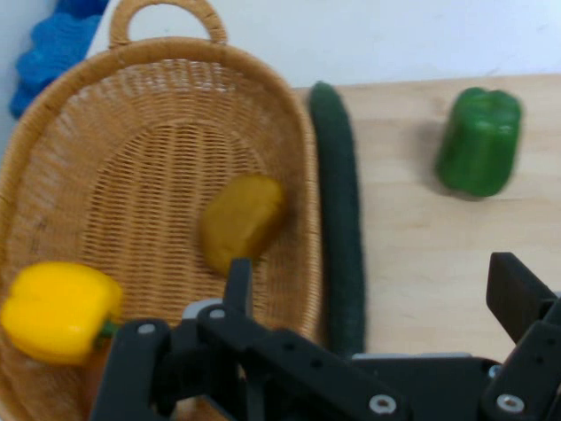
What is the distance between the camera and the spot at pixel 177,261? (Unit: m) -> 0.48 metres.
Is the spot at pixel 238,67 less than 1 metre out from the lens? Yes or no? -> Yes.
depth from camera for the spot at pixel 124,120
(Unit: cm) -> 54 centimetres.
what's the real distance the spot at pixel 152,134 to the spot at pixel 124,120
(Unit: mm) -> 31 millimetres.
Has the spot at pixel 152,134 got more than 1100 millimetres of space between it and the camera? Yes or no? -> No.
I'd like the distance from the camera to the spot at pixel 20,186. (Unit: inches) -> 18 inches.
